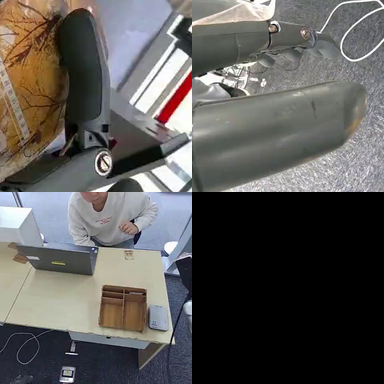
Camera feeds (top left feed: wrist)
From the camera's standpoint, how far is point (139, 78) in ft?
12.902

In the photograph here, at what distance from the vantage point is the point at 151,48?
3844 mm

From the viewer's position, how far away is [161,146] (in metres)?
1.139

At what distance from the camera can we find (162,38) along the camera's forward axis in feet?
12.409
